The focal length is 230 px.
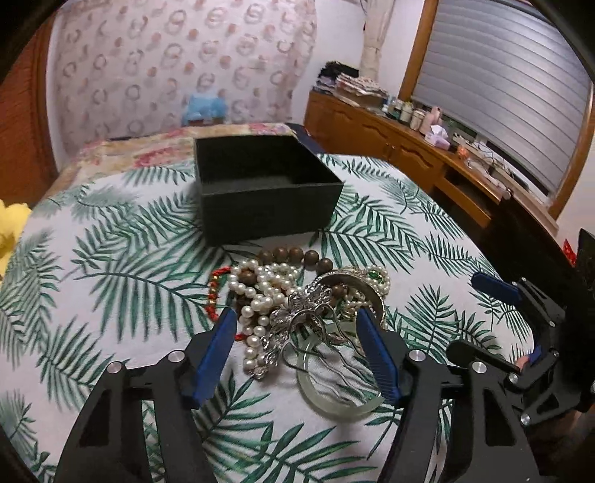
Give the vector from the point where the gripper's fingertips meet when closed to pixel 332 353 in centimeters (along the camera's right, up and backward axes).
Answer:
(2.5, -3.7, -2.3)

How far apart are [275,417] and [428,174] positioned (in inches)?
53.36

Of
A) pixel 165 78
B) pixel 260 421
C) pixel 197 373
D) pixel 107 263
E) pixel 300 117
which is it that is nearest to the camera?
pixel 197 373

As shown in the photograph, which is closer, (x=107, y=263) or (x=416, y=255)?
(x=107, y=263)

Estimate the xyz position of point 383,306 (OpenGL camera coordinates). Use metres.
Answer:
(0.065, -0.041, -0.163)

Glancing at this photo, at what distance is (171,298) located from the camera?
155 millimetres

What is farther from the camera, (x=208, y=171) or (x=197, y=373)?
(x=208, y=171)

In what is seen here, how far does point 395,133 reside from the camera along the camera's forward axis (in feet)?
4.002

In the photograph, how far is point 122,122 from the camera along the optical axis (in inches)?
49.04

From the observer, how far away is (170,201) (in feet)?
0.749

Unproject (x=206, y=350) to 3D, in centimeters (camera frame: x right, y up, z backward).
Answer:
(-3.6, -3.9, -8.0)

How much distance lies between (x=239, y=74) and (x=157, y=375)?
2145 millimetres

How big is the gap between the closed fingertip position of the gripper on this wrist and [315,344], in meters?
0.042

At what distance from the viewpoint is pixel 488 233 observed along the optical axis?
1.974ft

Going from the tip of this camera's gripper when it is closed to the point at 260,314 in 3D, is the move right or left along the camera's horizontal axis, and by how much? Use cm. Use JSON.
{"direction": "left", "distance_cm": 2.4}

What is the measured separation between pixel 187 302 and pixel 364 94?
1775 mm

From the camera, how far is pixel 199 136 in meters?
1.054

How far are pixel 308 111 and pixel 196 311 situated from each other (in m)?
2.333

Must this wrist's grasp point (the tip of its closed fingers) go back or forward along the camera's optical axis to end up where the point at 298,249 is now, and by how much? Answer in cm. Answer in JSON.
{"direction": "forward", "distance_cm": 7.1}

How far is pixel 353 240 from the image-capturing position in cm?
24.1

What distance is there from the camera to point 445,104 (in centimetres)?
118.2

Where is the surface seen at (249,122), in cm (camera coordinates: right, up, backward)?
(-43.9, 119.7, -182.1)

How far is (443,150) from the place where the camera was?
1078 millimetres

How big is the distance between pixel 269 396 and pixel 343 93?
200.1cm

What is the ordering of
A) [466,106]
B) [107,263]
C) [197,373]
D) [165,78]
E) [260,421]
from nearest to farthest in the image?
[197,373], [260,421], [107,263], [466,106], [165,78]

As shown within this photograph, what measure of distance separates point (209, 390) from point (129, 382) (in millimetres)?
32
